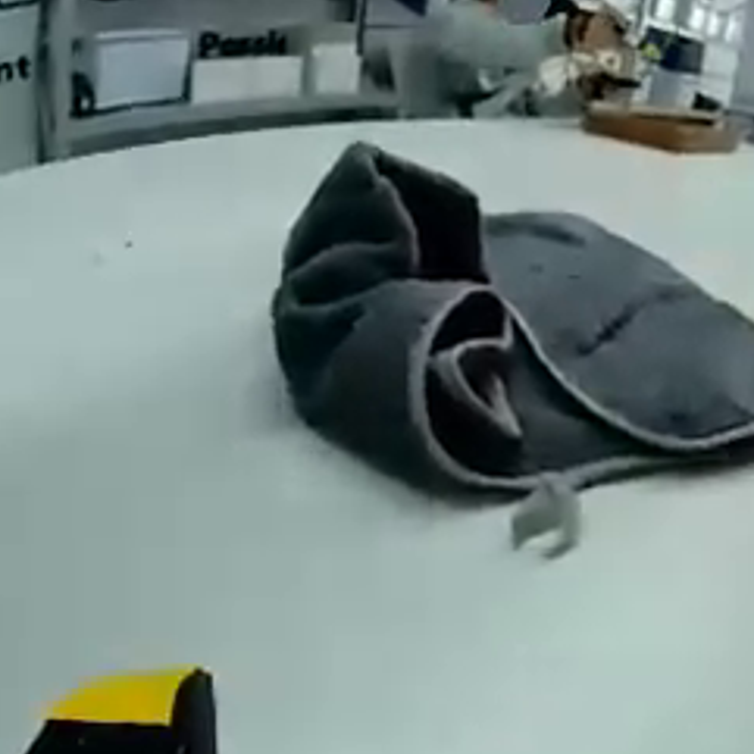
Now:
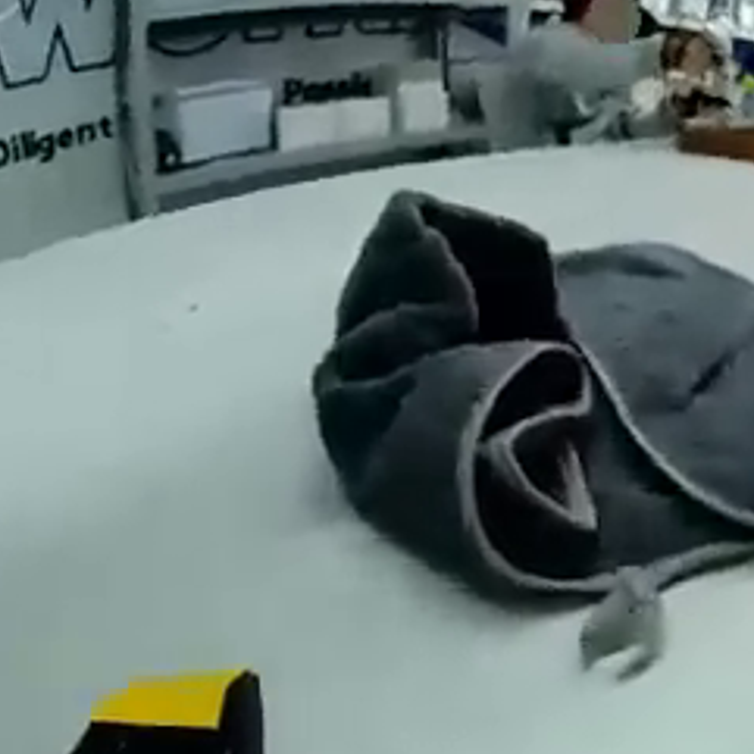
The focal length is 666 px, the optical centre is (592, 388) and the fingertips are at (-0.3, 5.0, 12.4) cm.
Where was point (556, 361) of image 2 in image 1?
[485, 300]
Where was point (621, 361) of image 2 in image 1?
[535, 309]
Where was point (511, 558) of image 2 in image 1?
[452, 454]
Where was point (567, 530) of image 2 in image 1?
[499, 436]
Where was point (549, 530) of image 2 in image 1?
[484, 434]
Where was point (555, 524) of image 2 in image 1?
[490, 429]
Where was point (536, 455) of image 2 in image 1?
[472, 375]
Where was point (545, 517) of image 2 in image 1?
[483, 423]
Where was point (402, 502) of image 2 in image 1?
[352, 410]
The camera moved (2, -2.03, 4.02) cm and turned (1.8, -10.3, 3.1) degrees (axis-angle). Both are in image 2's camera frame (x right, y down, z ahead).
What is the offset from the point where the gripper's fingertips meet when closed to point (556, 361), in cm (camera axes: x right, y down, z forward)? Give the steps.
Same point in image 1: (485, 300)
Lens distortion: small
With the camera's turn undone = (485, 300) rotated by (-1.8, 10.3, -3.1) degrees = (602, 325)
Disparity in x = 602 - 556 = 46 px
Pixels from centre = 602 - 592 = 10 px
Depth = (focal length · move right - pixels from centre · move ahead) / disparity = (666 · 2 - 10 · 4.02) / 46 = (1332 - 40.2) / 46 = 1291.8 / 46 = 28.1 cm
Right of the camera = (x - centre x) · depth / focal length = (556 - 592) · 28.1 / 666 = -1.5 cm
Down from the camera = (y - centre y) · depth / focal length = (361 - 388) · 28.1 / 666 = -1.1 cm
From the fingertips = (right, down, depth) - fingertips = (-1.5, -1.1, 28.1) - (-0.3, 5.0, 12.4) = (-1.2, -6.1, 15.7) cm
Between the fingers? no
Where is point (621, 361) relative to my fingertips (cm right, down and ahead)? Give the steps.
Same point in image 1: (535, 309)
Lens distortion: small
With the camera's turn undone = (535, 309) rotated by (-1.8, 10.3, -3.1) degrees = (651, 330)
Disparity in y = 330 - 361 = -31 px
Pixels from centre = 330 - 388 = -58 px
Depth = (focal length · move down - pixels from centre · move ahead) / disparity = (666 · (-2.03) - (-58) · 4.02) / (-31) = (-1351.98 - (-233.16)) / (-31) = -1118.82 / (-31) = 36.1 cm
Right of the camera = (x - centre x) · depth / focal length = (621 - 592) · 36.1 / 666 = 1.6 cm
Down from the camera = (y - centre y) · depth / focal length = (361 - 388) · 36.1 / 666 = -1.5 cm
From the fingertips = (right, down, depth) - fingertips = (1.6, -1.5, 36.1) - (-0.3, 5.0, 12.4) = (1.9, -6.5, 23.7) cm
Between the fingers? no
